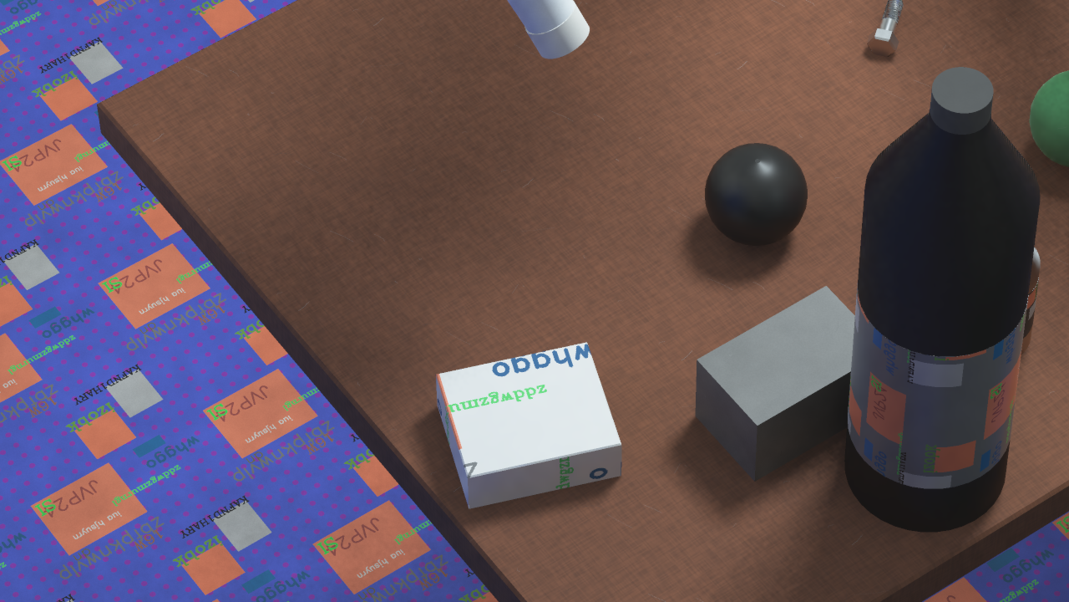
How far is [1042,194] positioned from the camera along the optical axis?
7.939 ft

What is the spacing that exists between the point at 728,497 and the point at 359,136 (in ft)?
1.089

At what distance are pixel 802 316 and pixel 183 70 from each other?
0.424 metres

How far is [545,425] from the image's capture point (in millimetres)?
2285

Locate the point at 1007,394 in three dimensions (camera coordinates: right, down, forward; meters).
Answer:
(0.248, 0.049, 2.208)

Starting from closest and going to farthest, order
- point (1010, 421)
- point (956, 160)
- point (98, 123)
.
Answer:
point (956, 160) < point (1010, 421) < point (98, 123)

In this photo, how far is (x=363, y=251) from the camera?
7.877 ft

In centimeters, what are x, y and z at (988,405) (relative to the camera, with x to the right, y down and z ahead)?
(23.6, 5.4, 219.7)

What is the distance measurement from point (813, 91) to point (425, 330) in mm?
284

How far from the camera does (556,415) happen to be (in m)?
2.290

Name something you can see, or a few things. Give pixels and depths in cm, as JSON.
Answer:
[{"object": "bottle", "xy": [940, 313], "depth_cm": 212.5}, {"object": "block", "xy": [779, 384], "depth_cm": 227.4}]

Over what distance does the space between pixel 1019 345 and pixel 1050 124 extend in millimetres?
247

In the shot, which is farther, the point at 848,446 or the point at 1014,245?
the point at 848,446

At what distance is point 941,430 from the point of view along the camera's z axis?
7.224 ft

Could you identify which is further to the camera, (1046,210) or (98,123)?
(98,123)

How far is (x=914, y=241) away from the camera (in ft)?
6.868

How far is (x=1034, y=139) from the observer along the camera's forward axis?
2418 millimetres

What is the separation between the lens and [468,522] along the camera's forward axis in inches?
89.86
